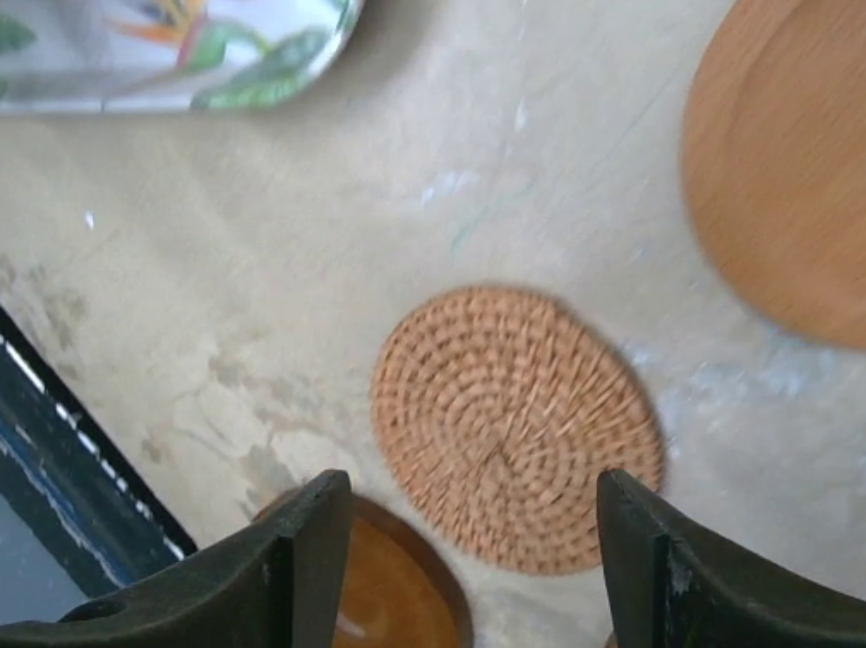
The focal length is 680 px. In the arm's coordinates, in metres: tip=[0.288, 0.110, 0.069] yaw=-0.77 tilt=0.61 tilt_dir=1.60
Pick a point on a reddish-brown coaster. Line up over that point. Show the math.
Reddish-brown coaster: pixel (849, 148)
Spot straight below the gripper: (559, 384)
Gap right in the image ~ 0.060 m
Gap up in the image ~ 0.067 m
Image right, in the arm's axes = (cos(yaw), sin(yaw)) = (cos(-0.77), sin(-0.77)) = (0.718, -0.696)
Image up, in the arm's axes = (-sin(yaw), cos(yaw)) = (0.696, 0.718)
Move = gap right * image right + gap up * image up = 0.060 * (0.718, -0.696) + 0.067 * (0.696, 0.718) = (0.090, 0.006) m
New position = tip + move = (0.288, 0.110) + (0.090, 0.006) = (0.378, 0.116) m
Distance to move = sqrt(0.090**2 + 0.006**2) = 0.090 m
Already lined up (within 0.02 m)? 0.090 >= 0.02, so no
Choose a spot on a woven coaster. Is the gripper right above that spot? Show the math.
Woven coaster: pixel (503, 405)
Spot straight below the gripper: (559, 384)
Gap right in the image ~ -0.019 m
Gap up in the image ~ -0.011 m
Image right, in the arm's axes = (cos(yaw), sin(yaw)) = (cos(-0.77), sin(-0.77)) = (0.718, -0.696)
Image up, in the arm's axes = (-sin(yaw), cos(yaw)) = (0.696, 0.718)
Move = gap right * image right + gap up * image up = -0.019 * (0.718, -0.696) + (-0.011) * (0.696, 0.718) = (-0.021, 0.005) m
New position = tip + move = (0.288, 0.110) + (-0.021, 0.005) = (0.267, 0.115) m
Distance to move = sqrt((-0.021)**2 + 0.005**2) = 0.022 m
Lined up (within 0.02 m)? 0.022 >= 0.02, so no
